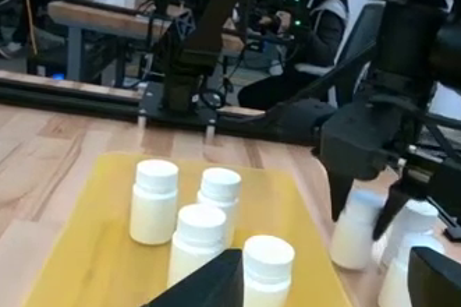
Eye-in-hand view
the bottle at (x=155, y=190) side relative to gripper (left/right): left
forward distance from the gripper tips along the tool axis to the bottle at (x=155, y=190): 0.271 m
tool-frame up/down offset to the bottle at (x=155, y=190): down: 0.079 m
